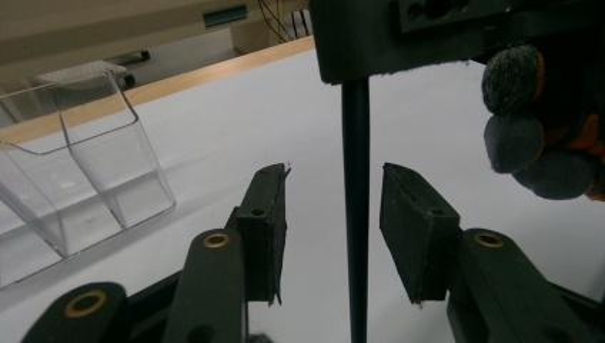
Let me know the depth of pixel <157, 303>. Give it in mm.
68

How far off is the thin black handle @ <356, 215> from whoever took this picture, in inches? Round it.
3

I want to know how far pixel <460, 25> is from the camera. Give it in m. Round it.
0.07

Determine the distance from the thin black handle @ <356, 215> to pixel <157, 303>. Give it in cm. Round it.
5

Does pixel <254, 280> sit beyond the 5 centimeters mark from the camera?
yes

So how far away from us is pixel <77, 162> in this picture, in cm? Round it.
19

